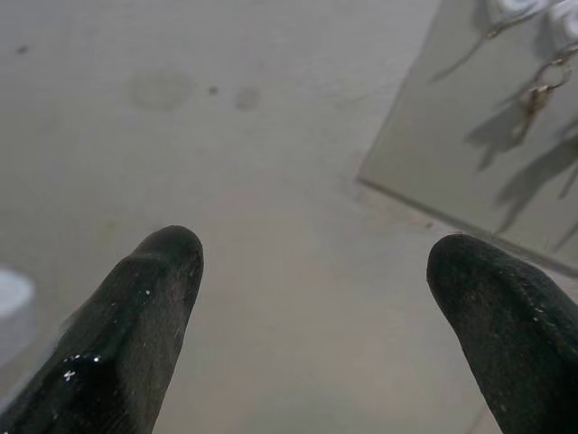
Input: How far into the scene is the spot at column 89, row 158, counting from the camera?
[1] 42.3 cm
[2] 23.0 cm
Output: 1
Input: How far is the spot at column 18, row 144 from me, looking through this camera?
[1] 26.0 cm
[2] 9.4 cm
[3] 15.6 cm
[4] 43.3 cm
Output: 4
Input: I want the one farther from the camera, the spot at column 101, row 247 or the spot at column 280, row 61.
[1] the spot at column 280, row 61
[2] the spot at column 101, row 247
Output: 2
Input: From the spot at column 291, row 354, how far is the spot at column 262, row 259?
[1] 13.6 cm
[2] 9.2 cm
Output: 1
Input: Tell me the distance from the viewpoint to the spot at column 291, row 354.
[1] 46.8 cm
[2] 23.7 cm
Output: 1
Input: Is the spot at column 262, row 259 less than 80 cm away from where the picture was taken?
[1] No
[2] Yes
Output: 2
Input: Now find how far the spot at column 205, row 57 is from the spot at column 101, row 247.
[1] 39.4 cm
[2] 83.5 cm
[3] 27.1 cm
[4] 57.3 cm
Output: 3
